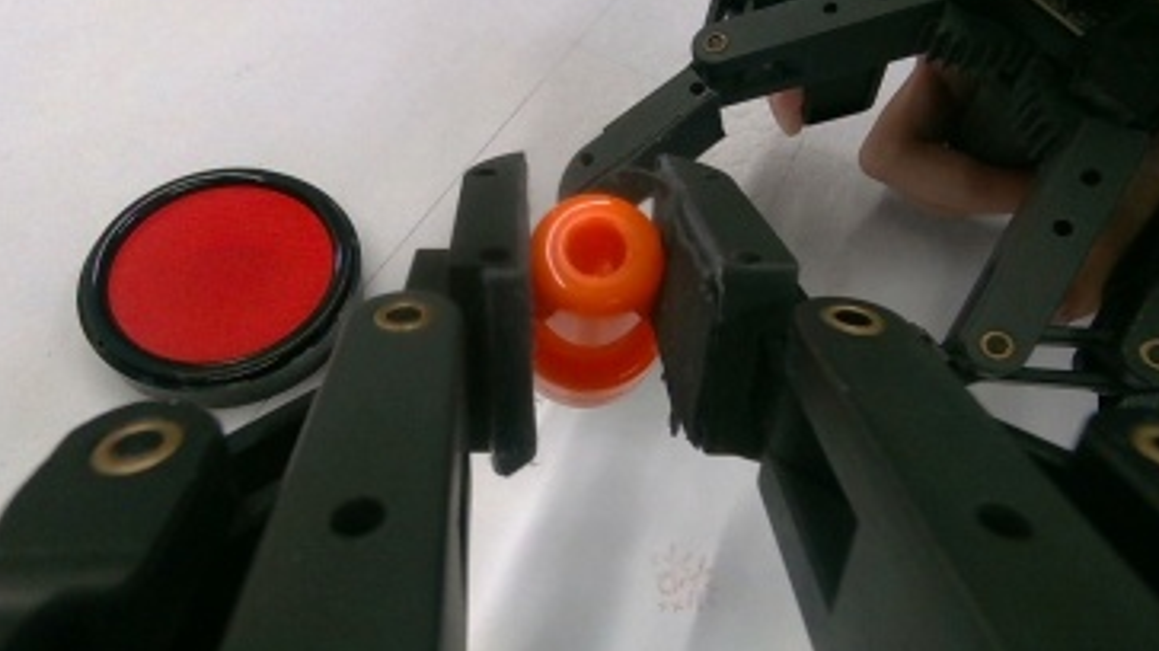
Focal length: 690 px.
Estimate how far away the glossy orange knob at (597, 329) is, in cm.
11.3
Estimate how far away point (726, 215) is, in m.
0.095
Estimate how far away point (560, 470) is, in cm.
17.0
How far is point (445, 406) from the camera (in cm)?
6.5
